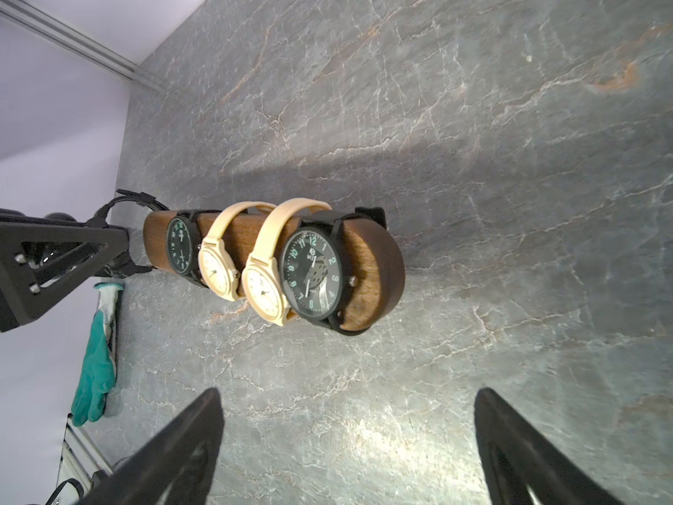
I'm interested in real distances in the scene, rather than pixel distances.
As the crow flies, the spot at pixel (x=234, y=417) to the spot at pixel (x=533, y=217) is 30.5 centimetres.
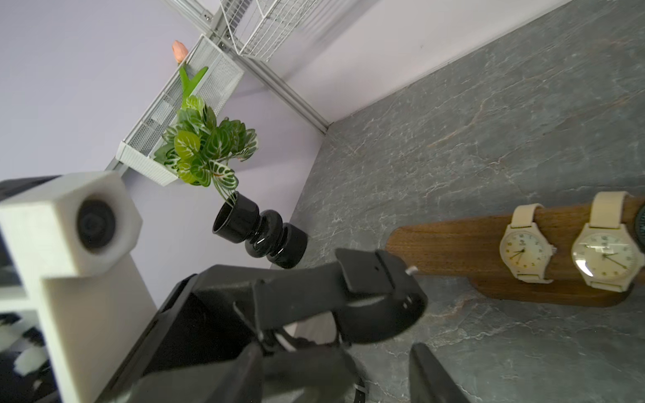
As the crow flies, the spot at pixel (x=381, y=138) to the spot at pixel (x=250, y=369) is 57.1 centimetres.
